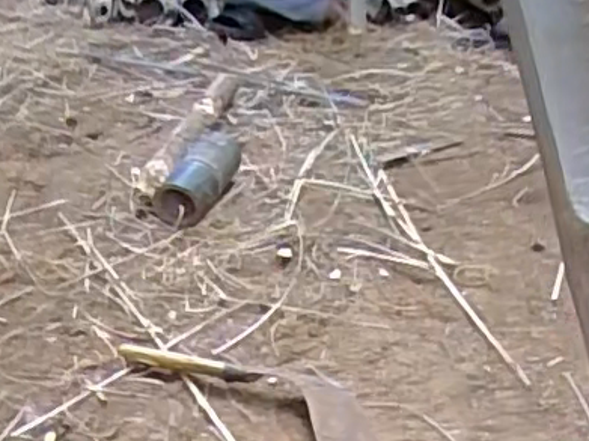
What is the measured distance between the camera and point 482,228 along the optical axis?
64.12 inches

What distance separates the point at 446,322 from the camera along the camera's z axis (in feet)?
4.425

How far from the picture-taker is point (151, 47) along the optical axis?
259.2cm

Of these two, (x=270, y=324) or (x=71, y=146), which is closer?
(x=270, y=324)

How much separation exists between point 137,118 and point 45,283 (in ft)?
2.597

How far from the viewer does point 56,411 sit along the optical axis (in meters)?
1.135

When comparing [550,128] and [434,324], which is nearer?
[550,128]

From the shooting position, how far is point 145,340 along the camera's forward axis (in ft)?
4.251

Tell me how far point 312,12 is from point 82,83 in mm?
773

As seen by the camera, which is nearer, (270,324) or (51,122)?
(270,324)

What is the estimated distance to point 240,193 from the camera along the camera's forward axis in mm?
1710

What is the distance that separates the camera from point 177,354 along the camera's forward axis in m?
1.235

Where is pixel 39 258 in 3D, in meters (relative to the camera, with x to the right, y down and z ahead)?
(-0.452, 0.067, 1.514)

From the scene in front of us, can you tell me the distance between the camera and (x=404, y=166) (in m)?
1.864

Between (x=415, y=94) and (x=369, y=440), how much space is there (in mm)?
1275

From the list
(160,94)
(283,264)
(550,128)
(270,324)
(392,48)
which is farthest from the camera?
(392,48)

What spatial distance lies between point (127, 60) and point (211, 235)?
1.038 metres

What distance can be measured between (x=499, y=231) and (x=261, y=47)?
1112 mm

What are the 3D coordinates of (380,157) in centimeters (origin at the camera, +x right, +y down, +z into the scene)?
(18.3, -13.6, 189.1)

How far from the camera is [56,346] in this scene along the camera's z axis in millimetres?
1284

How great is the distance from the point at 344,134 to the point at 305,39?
0.633 meters

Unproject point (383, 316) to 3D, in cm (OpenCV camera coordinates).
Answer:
(13.8, 15.1, 136.5)

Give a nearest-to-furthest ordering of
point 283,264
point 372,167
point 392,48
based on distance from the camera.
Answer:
point 283,264 → point 372,167 → point 392,48
